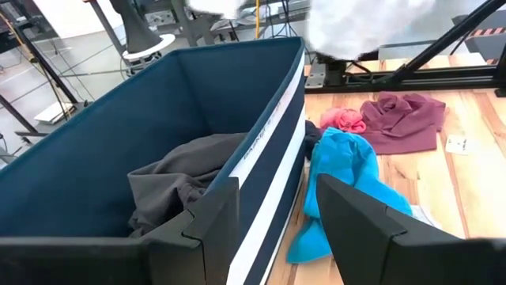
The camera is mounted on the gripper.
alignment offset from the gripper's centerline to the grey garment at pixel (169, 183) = 4.2 inches left, 3.3 inches down.
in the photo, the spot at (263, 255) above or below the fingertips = Below.
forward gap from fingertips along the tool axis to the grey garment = 6.4 inches.
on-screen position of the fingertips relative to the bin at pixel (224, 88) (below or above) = Below.
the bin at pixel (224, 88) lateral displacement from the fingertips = 2.7 inches left.
